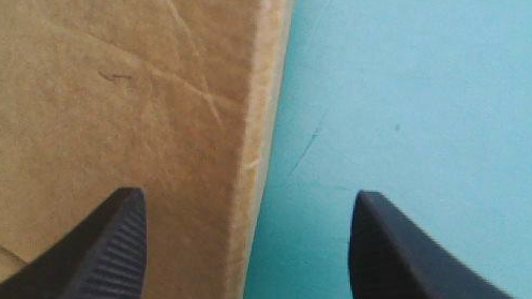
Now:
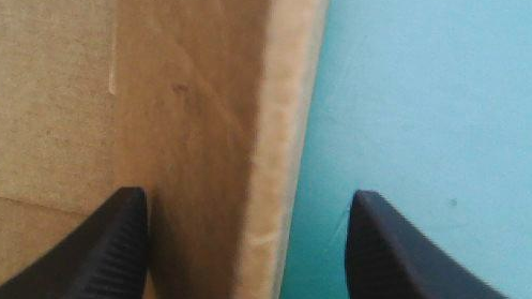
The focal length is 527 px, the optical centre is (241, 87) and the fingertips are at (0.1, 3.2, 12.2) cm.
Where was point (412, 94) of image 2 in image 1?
[367, 45]
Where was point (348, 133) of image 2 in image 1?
[315, 76]
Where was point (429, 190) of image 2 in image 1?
[379, 118]
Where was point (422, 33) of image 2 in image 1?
out of view
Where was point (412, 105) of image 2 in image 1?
[367, 53]
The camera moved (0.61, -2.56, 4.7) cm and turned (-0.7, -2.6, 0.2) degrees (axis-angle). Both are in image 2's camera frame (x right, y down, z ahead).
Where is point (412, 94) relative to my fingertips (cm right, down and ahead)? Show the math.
Same point in image 1: (367, 45)
Lens distortion: small
With the camera's turn undone = (367, 45) rotated by (0.7, 2.6, -0.2) degrees = (393, 37)
Disparity in y = 37 - 94 = -57 px
Pixels from centre = 37 - 87 = -50 px
Depth = (focal length * move down - pixels from centre * move ahead) / disparity = (527 * (-2.56) - (-50) * 4.7) / (-57) = (-1349.12 - (-235)) / (-57) = -1114.12 / (-57) = 19.5 cm
Right of the camera = (x - centre x) * depth / focal length = (412 - 241) * 19.5 / 527 = 6.3 cm
Down from the camera = (y - centre y) * depth / focal length = (94 - 87) * 19.5 / 527 = 0.3 cm
Offset = (right, down, depth) - fingertips = (6.3, 0.3, 19.5) - (0.1, 3.2, 12.2) = (6.2, -2.9, 7.3) cm
Would closing now pinch that exact spot? no
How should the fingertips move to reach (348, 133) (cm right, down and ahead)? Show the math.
Same point in image 1: (315, 76)
Lens distortion: small
With the camera's turn undone = (315, 76) rotated by (0.7, 2.6, -0.2) degrees = (340, 69)
Disparity in y = 69 - 133 = -64 px
Pixels from centre = 69 - 87 = -18 px
Depth = (focal length * move down - pixels from centre * move ahead) / disparity = (527 * (-2.56) - (-18) * 4.7) / (-64) = (-1349.12 - (-84.6)) / (-64) = -1264.52 / (-64) = 19.8 cm
Right of the camera = (x - centre x) * depth / focal length = (348 - 241) * 19.8 / 527 = 4.0 cm
Down from the camera = (y - centre y) * depth / focal length = (133 - 87) * 19.8 / 527 = 1.7 cm
Offset = (right, down, depth) - fingertips = (4.0, 1.7, 19.8) - (0.1, 3.2, 12.2) = (3.9, -1.5, 7.6) cm
Would closing now pinch that exact spot? no
